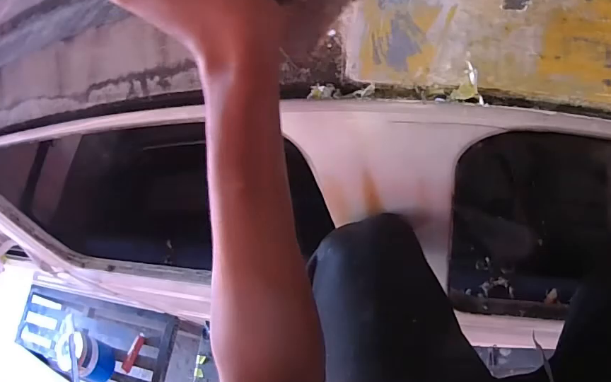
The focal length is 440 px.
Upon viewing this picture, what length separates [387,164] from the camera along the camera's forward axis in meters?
0.390

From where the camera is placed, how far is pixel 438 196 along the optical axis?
413 mm

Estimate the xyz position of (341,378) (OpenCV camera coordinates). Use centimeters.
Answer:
(3.0, 18.1, 39.7)

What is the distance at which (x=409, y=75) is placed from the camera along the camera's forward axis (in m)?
0.304

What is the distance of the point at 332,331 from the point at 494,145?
0.700 m

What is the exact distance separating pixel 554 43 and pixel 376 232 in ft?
0.823

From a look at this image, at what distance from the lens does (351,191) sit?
44.5 cm

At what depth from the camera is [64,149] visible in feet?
4.217

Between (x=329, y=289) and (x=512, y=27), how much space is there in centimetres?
29.0

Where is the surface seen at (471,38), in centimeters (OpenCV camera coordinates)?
(10.9, -11.2, 28.0)

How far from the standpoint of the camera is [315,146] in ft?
1.286

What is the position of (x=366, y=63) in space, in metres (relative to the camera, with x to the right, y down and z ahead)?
(0.041, -0.095, 0.312)

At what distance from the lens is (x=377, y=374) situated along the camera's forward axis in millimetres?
380

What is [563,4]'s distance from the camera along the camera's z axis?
0.807 ft

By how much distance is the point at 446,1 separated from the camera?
0.277 meters
